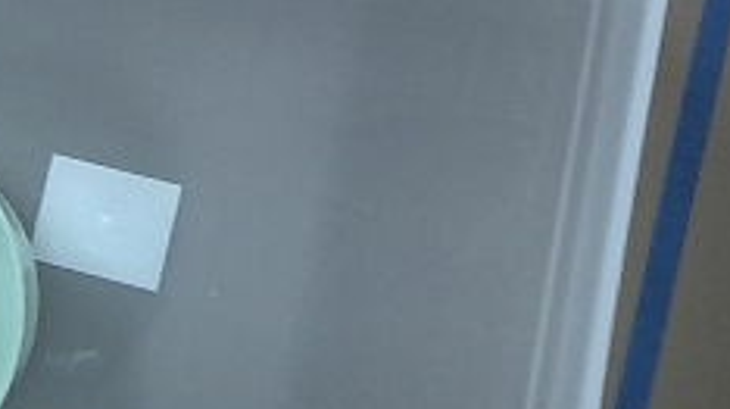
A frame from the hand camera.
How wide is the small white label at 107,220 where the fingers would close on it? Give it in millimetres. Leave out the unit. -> 44
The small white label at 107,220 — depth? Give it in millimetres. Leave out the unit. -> 473
